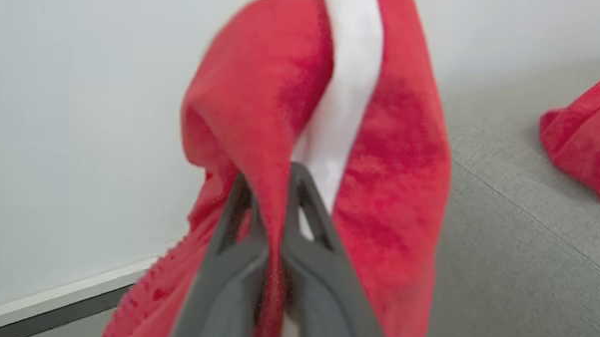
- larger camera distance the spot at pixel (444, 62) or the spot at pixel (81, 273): spot at pixel (444, 62)
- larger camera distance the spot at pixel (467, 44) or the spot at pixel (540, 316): spot at pixel (467, 44)
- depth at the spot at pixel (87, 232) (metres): 0.577
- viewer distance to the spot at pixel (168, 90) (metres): 0.522
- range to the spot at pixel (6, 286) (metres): 0.555
